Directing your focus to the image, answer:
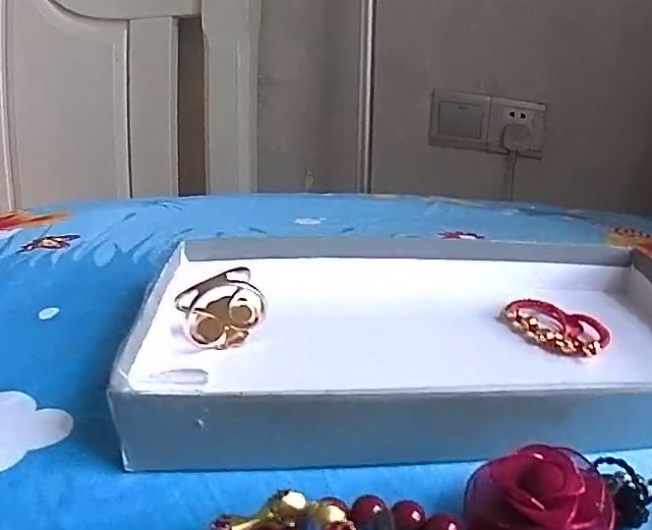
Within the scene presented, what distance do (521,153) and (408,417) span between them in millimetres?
795

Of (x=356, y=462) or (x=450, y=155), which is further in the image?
(x=450, y=155)

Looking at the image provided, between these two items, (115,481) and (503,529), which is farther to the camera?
(115,481)

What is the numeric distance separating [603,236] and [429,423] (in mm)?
409

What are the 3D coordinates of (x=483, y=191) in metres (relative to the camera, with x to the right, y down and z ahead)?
(0.245, -0.121, 0.932)

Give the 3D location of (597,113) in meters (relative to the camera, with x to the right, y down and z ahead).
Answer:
(0.419, -0.254, 0.872)

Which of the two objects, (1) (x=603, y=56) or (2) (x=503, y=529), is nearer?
(2) (x=503, y=529)

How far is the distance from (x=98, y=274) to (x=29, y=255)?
8.5cm

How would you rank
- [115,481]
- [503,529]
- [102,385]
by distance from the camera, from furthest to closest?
[102,385]
[115,481]
[503,529]

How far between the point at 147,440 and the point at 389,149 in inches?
31.23

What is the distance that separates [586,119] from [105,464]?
886 mm

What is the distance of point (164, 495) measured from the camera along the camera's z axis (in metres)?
0.19

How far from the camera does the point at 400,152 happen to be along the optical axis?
3.055ft

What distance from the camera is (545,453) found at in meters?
0.17

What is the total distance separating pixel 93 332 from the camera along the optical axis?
12.08 inches

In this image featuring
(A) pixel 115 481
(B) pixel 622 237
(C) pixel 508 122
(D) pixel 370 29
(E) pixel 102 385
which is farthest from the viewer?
(C) pixel 508 122

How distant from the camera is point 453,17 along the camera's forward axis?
2.822 ft

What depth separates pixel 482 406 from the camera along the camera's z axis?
0.20 metres

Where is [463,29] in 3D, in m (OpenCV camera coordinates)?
(0.203, -0.367, 0.863)

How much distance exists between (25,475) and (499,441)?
175mm

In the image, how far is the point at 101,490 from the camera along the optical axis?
0.19m

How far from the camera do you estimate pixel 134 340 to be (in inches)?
9.08

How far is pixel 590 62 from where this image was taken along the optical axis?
0.85 meters
